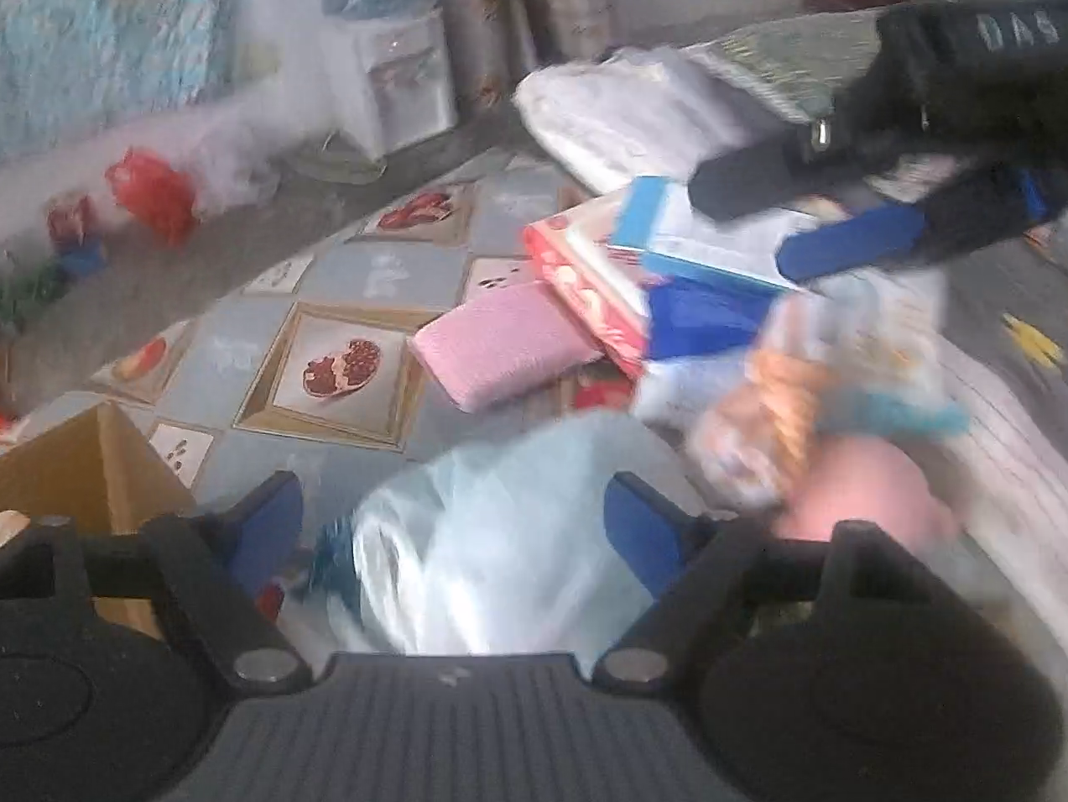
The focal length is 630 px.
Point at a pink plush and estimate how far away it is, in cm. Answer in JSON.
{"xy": [509, 341], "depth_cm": 41.3}
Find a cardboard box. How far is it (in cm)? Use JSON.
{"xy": [90, 469], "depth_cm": 30.7}
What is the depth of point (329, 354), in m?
0.457
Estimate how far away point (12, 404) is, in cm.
121.5
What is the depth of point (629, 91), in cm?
49.8
